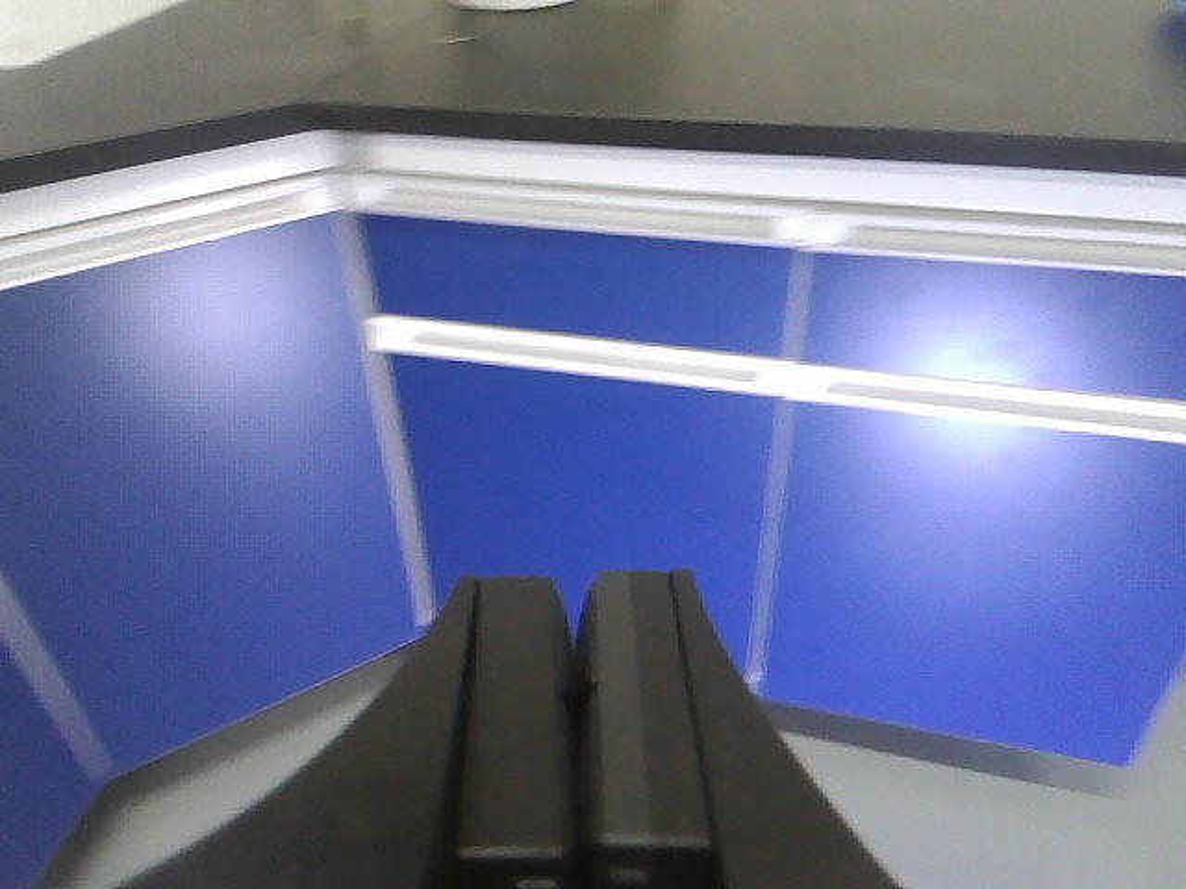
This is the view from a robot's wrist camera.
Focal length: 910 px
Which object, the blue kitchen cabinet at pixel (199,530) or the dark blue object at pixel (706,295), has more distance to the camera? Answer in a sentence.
Looking at the blue kitchen cabinet at pixel (199,530) and the dark blue object at pixel (706,295), the one further back is the blue kitchen cabinet.

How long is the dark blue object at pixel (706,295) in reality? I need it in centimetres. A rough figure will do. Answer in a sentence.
The span of the dark blue object at pixel (706,295) along its longest direction is 37 cm.

